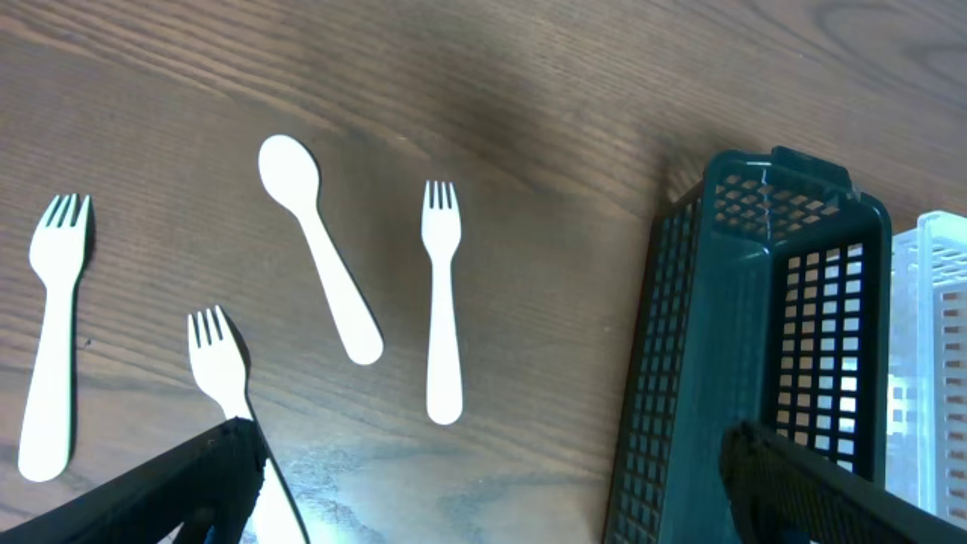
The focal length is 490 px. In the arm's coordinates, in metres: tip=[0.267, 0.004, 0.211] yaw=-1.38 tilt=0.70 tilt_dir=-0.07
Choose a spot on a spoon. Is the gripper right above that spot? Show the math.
Spoon: pixel (287, 165)
Spot straight below the gripper: (409, 400)
Gap right in the picture ≈ -0.086 m
Gap up in the picture ≈ 0.147 m
Picture right, in the arm's axes = (cos(yaw), sin(yaw)) = (cos(-1.38), sin(-1.38)) = (0.190, -0.982)
Picture up, in the arm's axes = (-sin(yaw), cos(yaw)) = (0.982, 0.190)
Move = gap right × picture right + gap up × picture up = -0.086 × (0.190, -0.982) + 0.147 × (0.982, 0.190) = (0.128, 0.112) m
New position = tip + move = (0.267, 0.004) + (0.128, 0.112) = (0.395, 0.116) m
Length of the move = √(0.128² + 0.112²) = 0.170 m
Lined up (within 0.02 m)? 0.170 ≥ 0.02, so no
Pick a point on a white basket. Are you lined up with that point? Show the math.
White basket: pixel (928, 448)
Spot straight below the gripper: (409, 400)
Gap right in the picture ≈ 0.315 m
Gap up in the picture ≈ -0.025 m
Picture right, in the arm's axes = (cos(yaw), sin(yaw)) = (cos(-1.38), sin(-1.38)) = (0.190, -0.982)
Picture up, in the arm's axes = (-sin(yaw), cos(yaw)) = (0.982, 0.190)
Move = gap right × picture right + gap up × picture up = 0.315 × (0.190, -0.982) + (-0.025) × (0.982, 0.190) = (0.035, -0.314) m
New position = tip + move = (0.267, 0.004) + (0.035, -0.314) = (0.302, -0.310) m
Length of the move = √(0.035² + (-0.314)²) = 0.316 m
Lined up (within 0.02 m)? 0.316 ≥ 0.02, so no
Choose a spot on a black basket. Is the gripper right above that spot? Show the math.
Black basket: pixel (760, 339)
Spot straight below the gripper: (409, 400)
Gap right in the picture ≈ 0.253 m
Gap up in the picture ≈ 0.045 m
Picture right, in the arm's axes = (cos(yaw), sin(yaw)) = (cos(-1.38), sin(-1.38)) = (0.190, -0.982)
Picture up, in the arm's axes = (-sin(yaw), cos(yaw)) = (0.982, 0.190)
Move = gap right × picture right + gap up × picture up = 0.253 × (0.190, -0.982) + 0.045 × (0.982, 0.190) = (0.092, -0.240) m
New position = tip + move = (0.267, 0.004) + (0.092, -0.240) = (0.359, -0.236) m
Length of the move = √(0.092² + (-0.240)²) = 0.257 m
Lined up (within 0.02 m)? 0.257 ≥ 0.02, so no
